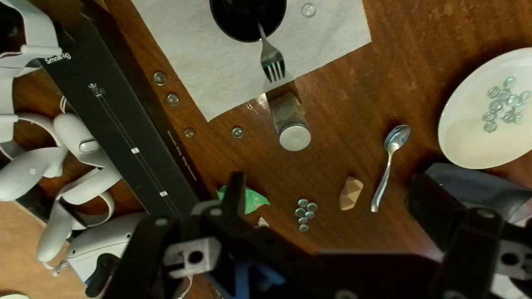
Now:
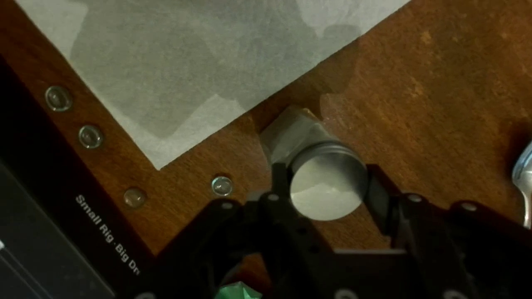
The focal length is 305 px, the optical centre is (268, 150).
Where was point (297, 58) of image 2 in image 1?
[286, 74]
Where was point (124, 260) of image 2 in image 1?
[185, 164]
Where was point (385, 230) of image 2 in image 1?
on the gripper
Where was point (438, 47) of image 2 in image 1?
[357, 77]
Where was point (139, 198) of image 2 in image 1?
[192, 134]
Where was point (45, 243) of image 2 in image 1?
[158, 152]
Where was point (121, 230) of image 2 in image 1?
[182, 149]
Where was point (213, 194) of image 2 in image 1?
[232, 136]
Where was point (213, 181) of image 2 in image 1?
[233, 129]
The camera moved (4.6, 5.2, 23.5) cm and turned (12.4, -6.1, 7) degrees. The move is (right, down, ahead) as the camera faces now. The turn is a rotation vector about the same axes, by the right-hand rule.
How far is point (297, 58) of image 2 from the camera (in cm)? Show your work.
In image 1: (286, 74)
Lens distortion: small
Corrected for the turn = (286, 74) rotated by (-12.4, 6.1, -7) degrees = (313, 137)
Shift in y = 137 - 58 = 79 px
Pixels from centre = 137 - 150 = -13 px
Depth = (focal length * move down - pixels from centre * move ahead) / shift = (305 * 5.2 - (-13) * 23.5) / 79 = (1586 - (-305.5)) / 79 = 1891.5 / 79 = 23.9 cm
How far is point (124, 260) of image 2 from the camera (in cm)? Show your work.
In image 1: (185, 164)
Lens distortion: small
Corrected for the turn = (185, 164) rotated by (-12.4, 6.1, -7) degrees = (223, 239)
Shift in x = 223 - 124 = 99 px
Pixels from centre = 223 - 268 = -45 px
Depth = (focal length * move right - pixels from centre * move ahead) / shift = (305 * 4.6 - (-45) * 23.5) / 99 = (1403 - (-1057.5)) / 99 = 2460.5 / 99 = 24.9 cm
